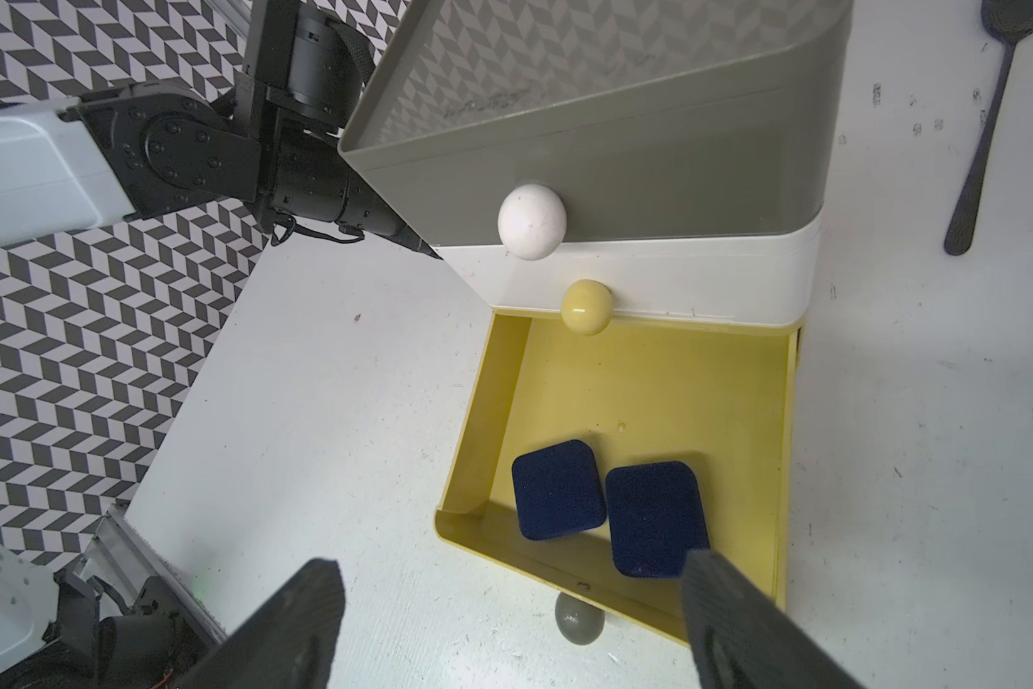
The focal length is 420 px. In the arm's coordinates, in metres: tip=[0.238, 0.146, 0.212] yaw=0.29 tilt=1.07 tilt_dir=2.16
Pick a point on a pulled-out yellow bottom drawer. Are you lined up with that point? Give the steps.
Pulled-out yellow bottom drawer: at (660, 392)
Where the gripper would land if lowered vertically: (658, 589)
Gap right in the picture ≈ 0.022 m
Gap up in the picture ≈ 0.110 m
Picture right, in the arm's axes = (cos(yaw), sin(yaw)) = (cos(0.29), sin(0.29)) = (0.958, 0.286)
Picture up, in the arm's axes = (-sin(yaw), cos(yaw)) = (-0.286, 0.958)
Move = gap right · picture right + gap up · picture up = 0.022 · (0.958, 0.286) + 0.110 · (-0.286, 0.958) = (-0.010, 0.112) m
New position = tip + move = (0.238, 0.146) + (-0.010, 0.112) = (0.228, 0.258) m
Length of the move = √((-0.010)² + 0.112²) = 0.112 m
Lined up (within 0.02 m)? 0.112 ≥ 0.02, so no
